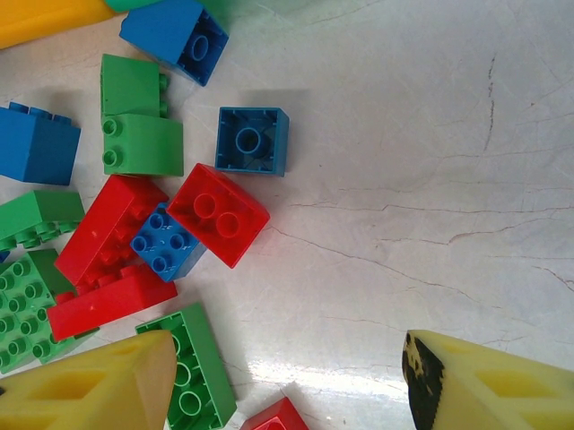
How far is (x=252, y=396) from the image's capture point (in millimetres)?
198

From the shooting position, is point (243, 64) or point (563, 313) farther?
point (243, 64)

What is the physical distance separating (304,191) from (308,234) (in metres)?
0.023

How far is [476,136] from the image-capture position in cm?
16.7

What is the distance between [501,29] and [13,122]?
0.861ft

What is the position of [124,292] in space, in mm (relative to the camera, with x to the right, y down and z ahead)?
(-83, 40, 183)

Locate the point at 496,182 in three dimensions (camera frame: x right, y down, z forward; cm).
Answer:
(10.1, -1.6, 16.5)

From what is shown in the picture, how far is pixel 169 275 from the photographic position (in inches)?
7.45

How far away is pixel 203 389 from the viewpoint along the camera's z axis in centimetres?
18.8

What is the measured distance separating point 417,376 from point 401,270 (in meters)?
0.098

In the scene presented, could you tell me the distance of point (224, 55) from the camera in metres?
0.200

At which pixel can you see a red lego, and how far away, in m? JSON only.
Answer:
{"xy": [217, 214], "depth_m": 0.181}

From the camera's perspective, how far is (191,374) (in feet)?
0.607

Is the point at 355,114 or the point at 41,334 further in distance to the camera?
the point at 41,334

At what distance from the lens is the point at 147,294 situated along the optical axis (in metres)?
0.186

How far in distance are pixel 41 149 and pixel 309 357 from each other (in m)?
0.195

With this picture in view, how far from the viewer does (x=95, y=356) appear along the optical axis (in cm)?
7.5

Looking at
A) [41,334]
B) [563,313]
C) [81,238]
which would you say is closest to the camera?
[563,313]
